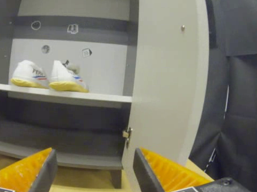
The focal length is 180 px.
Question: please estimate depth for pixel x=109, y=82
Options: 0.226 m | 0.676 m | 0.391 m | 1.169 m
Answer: 0.676 m

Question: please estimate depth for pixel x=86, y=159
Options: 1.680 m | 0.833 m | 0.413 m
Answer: 0.413 m

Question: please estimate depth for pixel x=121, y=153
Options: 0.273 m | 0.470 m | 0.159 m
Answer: 0.470 m

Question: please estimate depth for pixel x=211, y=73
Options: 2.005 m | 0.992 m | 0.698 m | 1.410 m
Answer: 0.992 m

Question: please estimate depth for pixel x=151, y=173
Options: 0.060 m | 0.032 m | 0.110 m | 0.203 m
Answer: 0.110 m

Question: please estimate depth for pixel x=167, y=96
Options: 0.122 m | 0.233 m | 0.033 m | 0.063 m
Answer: 0.233 m

